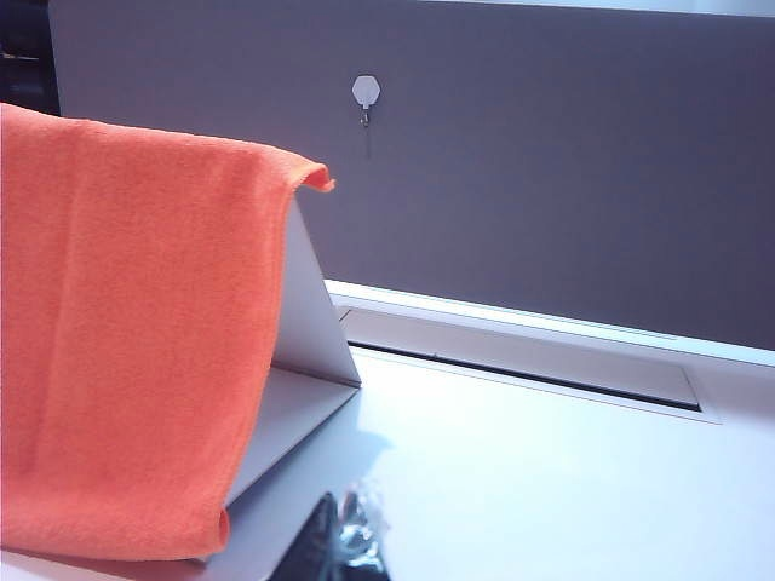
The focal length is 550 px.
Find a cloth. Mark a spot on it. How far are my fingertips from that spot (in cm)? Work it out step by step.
Where the fingertips would meet: pixel (342, 503), depth ≈ 9.6 cm
Cloth: pixel (143, 235), depth ≈ 30.4 cm
Ahead = object depth - fingertip depth = 30.4 - 9.6 = 20.8 cm
Right of the fingertips ≈ -12.9 cm
Down from the fingertips ≈ -6.7 cm
Distance = √(ahead² + right² + down²) = √(20.8² + (-12.9)² + (-6.7)²) = 25.4 cm
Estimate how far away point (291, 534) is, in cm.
33.1
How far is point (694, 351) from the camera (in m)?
0.612
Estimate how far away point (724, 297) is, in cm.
58.3
